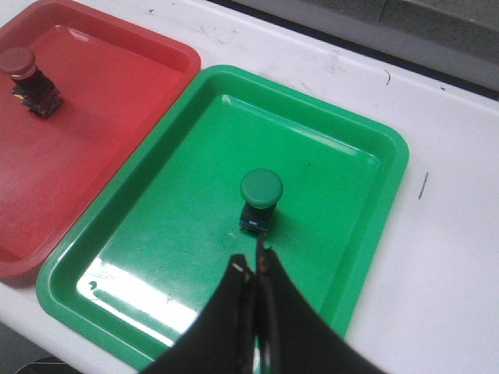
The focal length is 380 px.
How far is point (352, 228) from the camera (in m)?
0.40
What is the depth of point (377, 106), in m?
0.49
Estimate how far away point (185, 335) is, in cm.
7.3
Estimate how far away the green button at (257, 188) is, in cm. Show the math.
Actual size ≈ 3.7 cm
Opposite edges: (240, 188), (282, 188)
Size in pixels = 282 - 240 = 42 px
Depth = focal length × actual size / size in pixels = 380 × 3.7 / 42 = 33.5 cm
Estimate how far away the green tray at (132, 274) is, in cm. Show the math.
Actual size ≈ 25.6 cm
Opposite edges: (107, 187), (361, 285)
Size in pixels = √((361 - 107)² + (285 - 187)²) = 272 px
Depth = focal length × actual size / size in pixels = 380 × 25.6 / 272 = 35.8 cm
